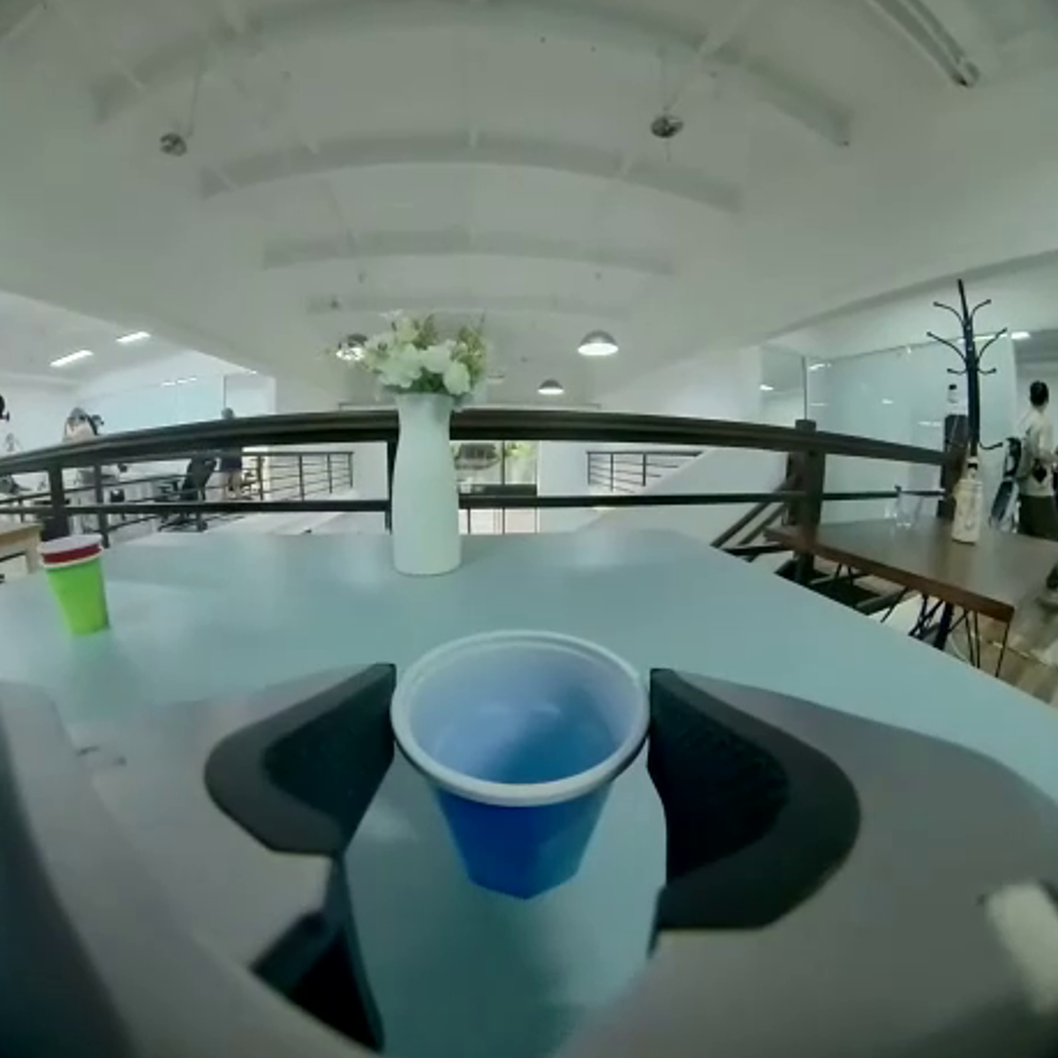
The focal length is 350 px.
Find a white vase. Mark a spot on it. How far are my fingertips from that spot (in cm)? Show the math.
Where the fingertips would meet: pixel (502, 668), depth ≈ 10.7 cm
White vase: pixel (422, 489), depth ≈ 45.9 cm
Forward = object depth - fingertip depth = 45.9 - 10.7 = 35.2 cm
Right of the fingertips ≈ -13.0 cm
Down from the fingertips ≈ -7.2 cm
Distance = sqrt(forward^2 + right^2 + down^2) = sqrt(35.2^2 + (-13.0)^2 + (-7.2)^2) = 38.2 cm
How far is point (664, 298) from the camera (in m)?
4.70
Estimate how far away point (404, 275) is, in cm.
443.3
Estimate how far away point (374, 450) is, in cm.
764.7
